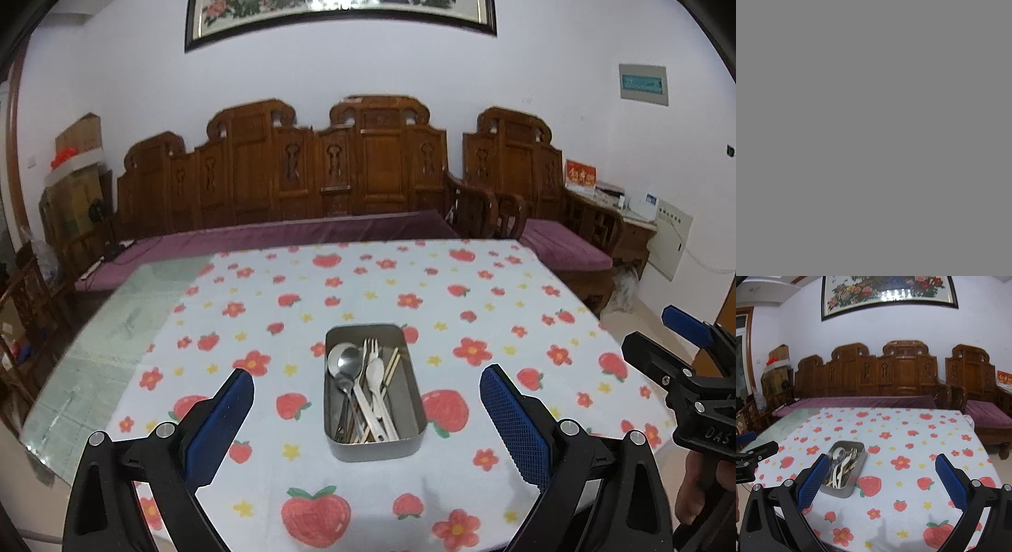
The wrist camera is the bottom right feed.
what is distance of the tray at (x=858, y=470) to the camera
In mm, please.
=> That's 388 mm.
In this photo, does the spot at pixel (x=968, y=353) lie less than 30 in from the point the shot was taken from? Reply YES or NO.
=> NO
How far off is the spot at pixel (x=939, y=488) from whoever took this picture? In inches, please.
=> It's about 11.8 in away.
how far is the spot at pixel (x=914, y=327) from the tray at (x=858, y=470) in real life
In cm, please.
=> Roughly 152.4 cm in a straight line.
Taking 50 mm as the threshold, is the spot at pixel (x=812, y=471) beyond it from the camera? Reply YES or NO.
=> YES
